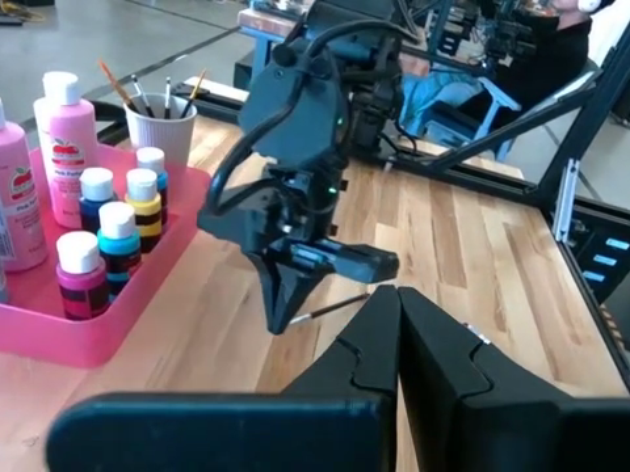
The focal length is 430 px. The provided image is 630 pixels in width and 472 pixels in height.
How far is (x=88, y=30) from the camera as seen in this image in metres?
3.75

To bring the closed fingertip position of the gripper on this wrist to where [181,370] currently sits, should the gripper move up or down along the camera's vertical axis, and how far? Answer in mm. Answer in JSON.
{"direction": "down", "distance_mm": 97}

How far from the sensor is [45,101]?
1.405ft

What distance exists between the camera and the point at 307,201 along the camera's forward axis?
33.6 centimetres

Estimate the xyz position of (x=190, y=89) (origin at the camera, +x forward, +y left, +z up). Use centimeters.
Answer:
(84.9, 23.7, 28.3)

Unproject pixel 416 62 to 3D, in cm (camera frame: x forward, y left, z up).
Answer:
(175.1, -42.9, 73.0)

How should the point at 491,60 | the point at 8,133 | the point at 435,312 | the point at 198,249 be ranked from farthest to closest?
the point at 491,60 > the point at 198,249 > the point at 8,133 > the point at 435,312

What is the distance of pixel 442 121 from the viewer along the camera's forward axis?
195.8cm

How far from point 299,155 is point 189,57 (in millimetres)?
3892

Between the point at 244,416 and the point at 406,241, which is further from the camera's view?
the point at 406,241

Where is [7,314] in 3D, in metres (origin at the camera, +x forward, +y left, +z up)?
(0.328, 0.222, -0.057)

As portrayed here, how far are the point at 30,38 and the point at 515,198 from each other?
3806 mm

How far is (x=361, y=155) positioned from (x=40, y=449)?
629 millimetres

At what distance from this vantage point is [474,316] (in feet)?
1.66

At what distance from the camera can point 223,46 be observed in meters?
4.21

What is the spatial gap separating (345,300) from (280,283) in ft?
0.43

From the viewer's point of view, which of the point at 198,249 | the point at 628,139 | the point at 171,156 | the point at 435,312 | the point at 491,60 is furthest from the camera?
the point at 628,139

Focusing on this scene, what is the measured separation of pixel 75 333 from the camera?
1.093ft

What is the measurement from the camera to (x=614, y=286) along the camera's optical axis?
829mm

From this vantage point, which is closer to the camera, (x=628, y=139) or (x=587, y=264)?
(x=587, y=264)

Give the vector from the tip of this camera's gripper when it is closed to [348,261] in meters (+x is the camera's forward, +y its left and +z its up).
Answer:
(0.210, -0.005, 0.001)

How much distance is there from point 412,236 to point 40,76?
306.0cm

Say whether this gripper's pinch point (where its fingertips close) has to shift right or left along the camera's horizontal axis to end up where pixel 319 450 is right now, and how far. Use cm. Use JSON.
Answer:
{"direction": "left", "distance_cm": 2.1}

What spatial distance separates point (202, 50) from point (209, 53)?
3.17 inches

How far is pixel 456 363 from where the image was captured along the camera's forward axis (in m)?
0.07

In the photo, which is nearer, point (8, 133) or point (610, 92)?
point (8, 133)

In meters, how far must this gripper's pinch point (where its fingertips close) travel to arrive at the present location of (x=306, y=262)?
0.25
